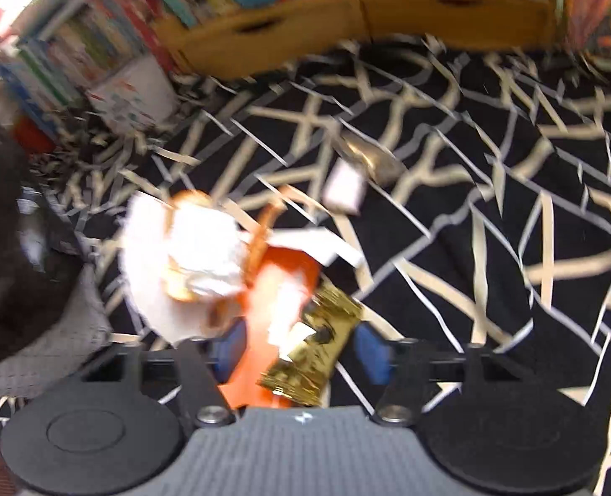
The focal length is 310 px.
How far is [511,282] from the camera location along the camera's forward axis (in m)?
0.161

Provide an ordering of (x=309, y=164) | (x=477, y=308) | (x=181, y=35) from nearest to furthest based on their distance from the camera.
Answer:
(x=477, y=308)
(x=309, y=164)
(x=181, y=35)

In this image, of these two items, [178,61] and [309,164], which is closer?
[309,164]

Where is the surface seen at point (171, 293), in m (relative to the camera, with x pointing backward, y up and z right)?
(-0.197, -0.031, -0.091)

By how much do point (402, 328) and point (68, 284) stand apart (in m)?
0.234

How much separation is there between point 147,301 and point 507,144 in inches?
11.98

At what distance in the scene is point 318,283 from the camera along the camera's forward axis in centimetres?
20.3

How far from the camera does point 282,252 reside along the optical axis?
0.206 meters

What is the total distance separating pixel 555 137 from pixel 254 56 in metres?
0.352

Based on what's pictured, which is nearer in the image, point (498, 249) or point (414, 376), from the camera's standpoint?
point (414, 376)

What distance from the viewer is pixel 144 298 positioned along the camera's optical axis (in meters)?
0.199

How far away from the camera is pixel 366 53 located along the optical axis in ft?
0.947

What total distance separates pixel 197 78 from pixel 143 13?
129 millimetres

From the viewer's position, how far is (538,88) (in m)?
0.221

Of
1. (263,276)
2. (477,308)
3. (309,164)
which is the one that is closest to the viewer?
(477,308)

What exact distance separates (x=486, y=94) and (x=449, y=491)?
304mm

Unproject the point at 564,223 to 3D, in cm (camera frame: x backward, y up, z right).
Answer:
(-16.8, 1.8, 18.7)

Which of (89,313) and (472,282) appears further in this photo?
(89,313)

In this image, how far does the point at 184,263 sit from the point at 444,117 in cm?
23.9

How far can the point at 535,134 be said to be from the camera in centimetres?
19.2

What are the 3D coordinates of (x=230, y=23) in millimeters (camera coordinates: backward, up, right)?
(-305, 277, -92)

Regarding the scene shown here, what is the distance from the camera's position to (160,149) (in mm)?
345

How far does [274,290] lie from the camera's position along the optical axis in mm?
199
